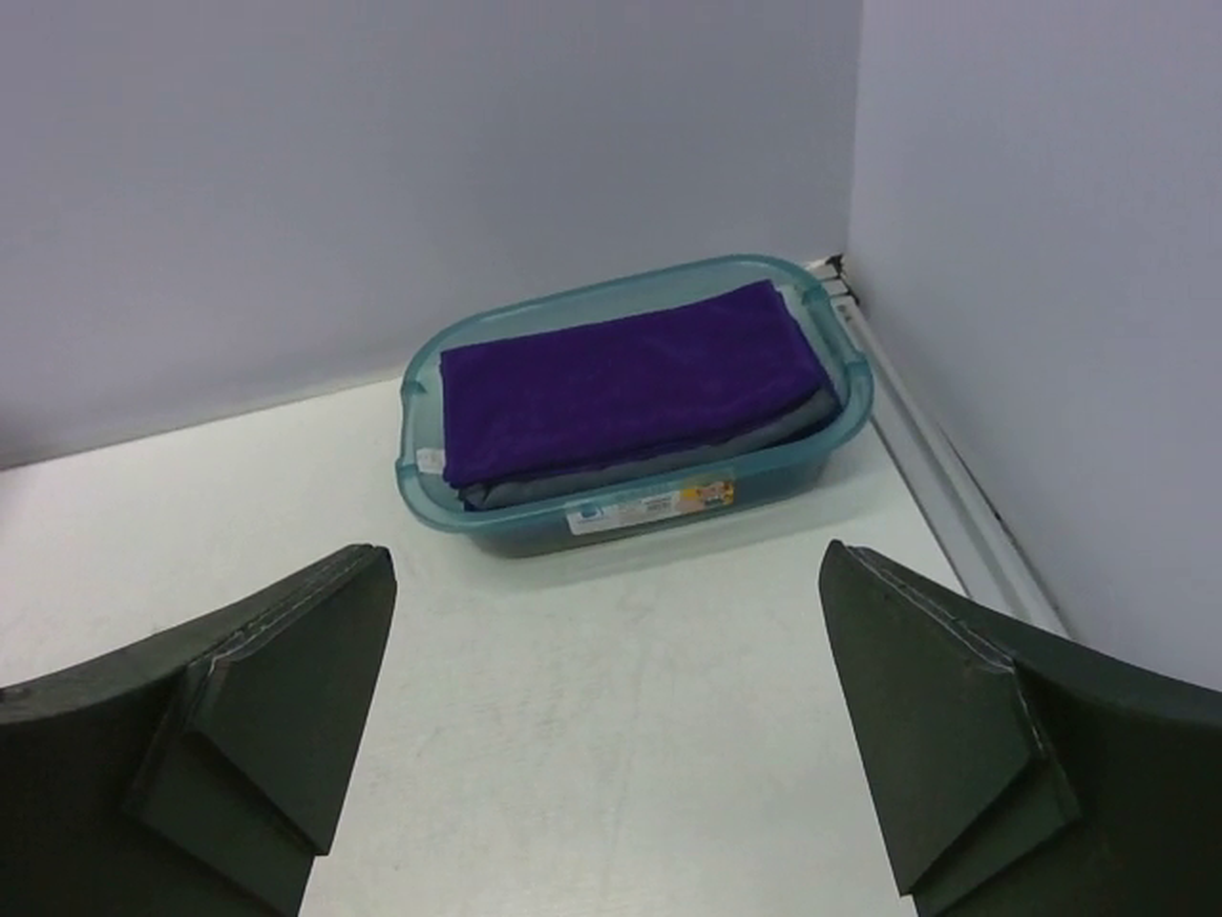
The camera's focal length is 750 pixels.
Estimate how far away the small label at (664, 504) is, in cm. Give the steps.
Physical span ~ 12.2 cm
Endpoints: (570, 526), (734, 488)
Span in the image = sqrt((734 - 570)**2 + (526 - 488)**2) = 168 px
Distance = focal length * physical span / span in the image = 750 * 12.2 / 168 = 54.5 cm
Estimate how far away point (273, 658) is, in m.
0.10
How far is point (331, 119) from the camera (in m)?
0.62
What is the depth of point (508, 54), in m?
0.60
